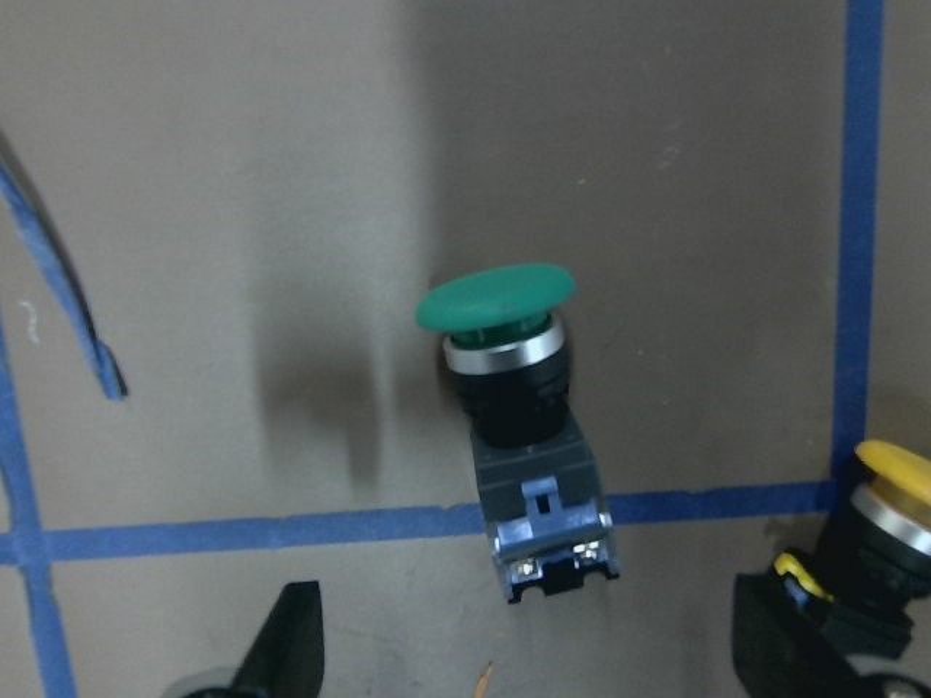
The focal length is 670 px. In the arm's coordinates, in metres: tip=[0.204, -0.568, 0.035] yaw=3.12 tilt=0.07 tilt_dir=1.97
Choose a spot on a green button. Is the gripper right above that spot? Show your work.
Green button: at (496, 306)
Where the gripper would land: (518, 575)
Gap right in the picture ≈ -0.004 m
Gap up in the picture ≈ 0.068 m
Picture right, in the arm's axes = (cos(yaw), sin(yaw)) = (cos(3.12), sin(3.12)) = (-1.000, 0.022)
Picture up, in the arm's axes = (-sin(yaw), cos(yaw)) = (-0.022, -1.000)
Move = gap right × picture right + gap up × picture up = -0.004 × (-1.000, 0.022) + 0.068 × (-0.022, -1.000) = (0.003, -0.068) m
Target = tip + move = (0.204, -0.568) + (0.003, -0.068) = (0.207, -0.636) m
Distance to move = √(0.003² + (-0.068)²) = 0.068 m
Lined up (within 0.02 m)? 0.068 ≥ 0.02, so no
